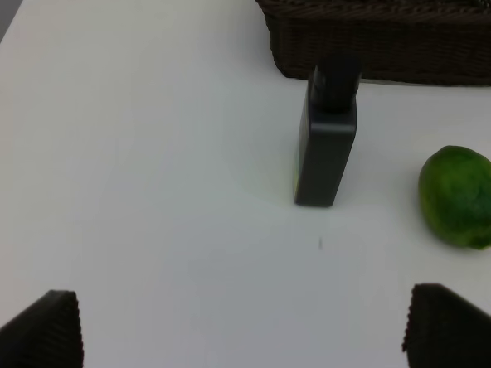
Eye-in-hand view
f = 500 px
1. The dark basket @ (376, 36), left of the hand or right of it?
right
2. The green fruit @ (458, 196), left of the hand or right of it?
right
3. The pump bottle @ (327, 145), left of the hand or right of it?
right
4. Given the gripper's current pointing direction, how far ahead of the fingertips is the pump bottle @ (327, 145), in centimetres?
23.7 cm
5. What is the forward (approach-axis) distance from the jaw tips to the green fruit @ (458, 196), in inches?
9.6 in
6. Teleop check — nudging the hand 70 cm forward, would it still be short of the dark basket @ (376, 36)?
nope
